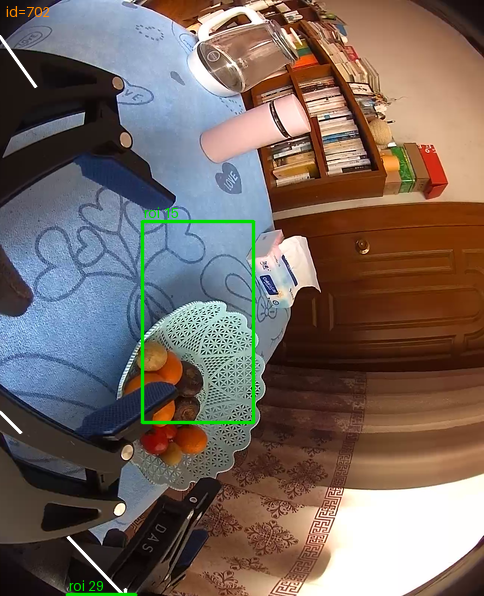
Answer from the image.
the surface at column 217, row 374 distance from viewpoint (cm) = 30.1
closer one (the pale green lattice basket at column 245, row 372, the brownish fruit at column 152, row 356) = brownish fruit
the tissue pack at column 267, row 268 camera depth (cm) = 39.2
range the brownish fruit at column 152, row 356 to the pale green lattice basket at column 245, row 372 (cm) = 16.5
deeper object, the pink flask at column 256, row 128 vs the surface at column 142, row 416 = pink flask at column 256, row 128
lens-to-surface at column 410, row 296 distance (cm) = 87.1
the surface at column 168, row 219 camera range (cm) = 25.1
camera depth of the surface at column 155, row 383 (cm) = 10.3
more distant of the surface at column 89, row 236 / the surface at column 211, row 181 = surface at column 211, row 181
